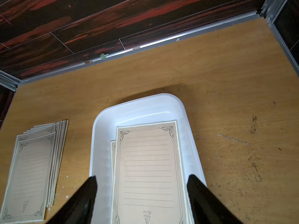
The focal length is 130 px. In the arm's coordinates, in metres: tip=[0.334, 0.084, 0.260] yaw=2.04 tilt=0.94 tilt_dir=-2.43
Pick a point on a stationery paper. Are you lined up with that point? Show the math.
Stationery paper: at (148, 164)
Where the gripper would land if lowered straight down: (169, 177)
Error right in the image ≈ -0.052 m
Error up in the image ≈ 0.028 m
Image right, in the arm's axes = (cos(yaw), sin(yaw)) = (cos(2.04), sin(2.04)) = (-0.452, 0.892)
Image up, in the arm's axes = (-sin(yaw), cos(yaw)) = (-0.892, -0.452)
Move = error right × image right + error up × image up = -0.052 × (-0.452, 0.892) + 0.028 × (-0.892, -0.452) = (-0.001, -0.059) m
New position = tip + move = (0.334, 0.084) + (-0.001, -0.059) = (0.333, 0.025) m
Length of the move = √((-0.001)² + (-0.059)²) = 0.059 m
Lined up (within 0.02 m)? 0.059 ≥ 0.02, so no
